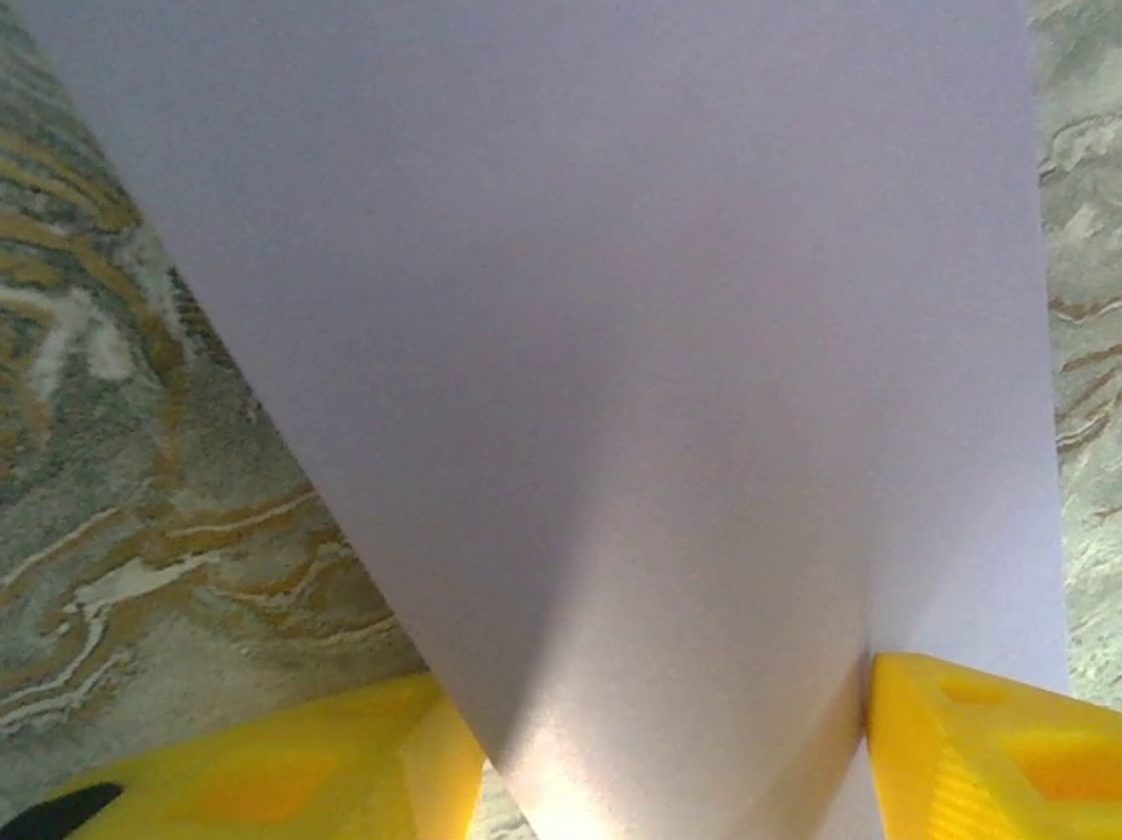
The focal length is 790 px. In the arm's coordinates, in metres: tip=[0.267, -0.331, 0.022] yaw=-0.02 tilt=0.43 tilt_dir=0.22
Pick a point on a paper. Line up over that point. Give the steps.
Paper: at (610, 246)
Going straight down, the gripper lands at: (664, 699)
Error right in the image ≈ -0.005 m
Error up in the image ≈ 0.054 m
Image right, in the arm's axes = (cos(yaw), sin(yaw)) = (cos(-0.02), sin(-0.02)) = (1.000, -0.020)
Image up, in the arm's axes = (-sin(yaw), cos(yaw)) = (0.020, 1.000)
Move = error right · image right + error up · image up = -0.005 · (1.000, -0.020) + 0.054 · (0.020, 1.000) = (-0.004, 0.054) m
New position = tip + move = (0.267, -0.331) + (-0.004, 0.054) = (0.263, -0.277) m
Distance to move = √((-0.004)² + 0.054²) = 0.054 m
Lined up already (within 0.02 m)? 0.054 ≥ 0.02, so no
